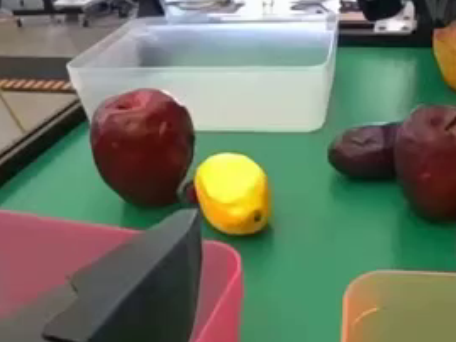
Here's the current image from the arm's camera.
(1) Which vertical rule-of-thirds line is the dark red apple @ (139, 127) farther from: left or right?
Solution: right
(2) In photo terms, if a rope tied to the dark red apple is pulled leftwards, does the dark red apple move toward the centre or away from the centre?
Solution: away from the centre
